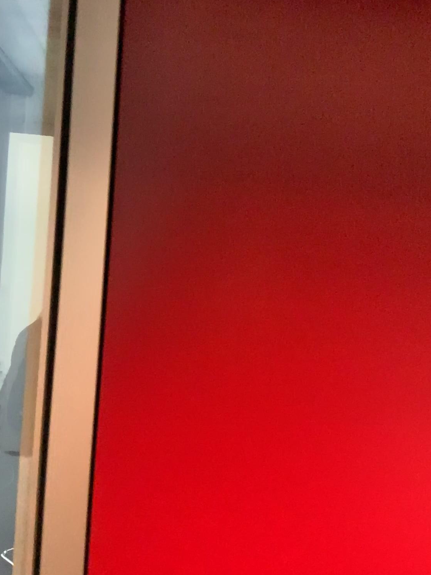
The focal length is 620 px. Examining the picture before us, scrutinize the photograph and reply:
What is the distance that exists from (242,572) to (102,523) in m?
0.18

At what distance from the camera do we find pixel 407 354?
76 cm

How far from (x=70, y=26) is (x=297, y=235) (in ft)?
1.19

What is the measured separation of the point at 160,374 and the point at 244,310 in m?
0.13

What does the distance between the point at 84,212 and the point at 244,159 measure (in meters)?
0.20

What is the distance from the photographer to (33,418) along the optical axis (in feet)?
2.39

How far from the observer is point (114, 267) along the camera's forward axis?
72 centimetres

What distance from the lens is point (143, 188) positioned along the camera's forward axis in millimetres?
720

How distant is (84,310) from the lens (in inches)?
28.3

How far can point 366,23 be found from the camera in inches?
28.8

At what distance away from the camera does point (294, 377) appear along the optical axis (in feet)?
2.46

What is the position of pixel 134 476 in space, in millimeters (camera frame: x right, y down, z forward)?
(-96, 223, 740)

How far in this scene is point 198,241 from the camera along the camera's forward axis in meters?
0.73

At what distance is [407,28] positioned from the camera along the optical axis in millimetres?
736

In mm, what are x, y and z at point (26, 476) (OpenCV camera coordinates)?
(-221, 222, 736)

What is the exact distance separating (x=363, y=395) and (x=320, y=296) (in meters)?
0.13

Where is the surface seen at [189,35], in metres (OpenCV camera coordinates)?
(-0.03, -0.30, 0.71)

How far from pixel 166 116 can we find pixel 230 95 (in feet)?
0.26
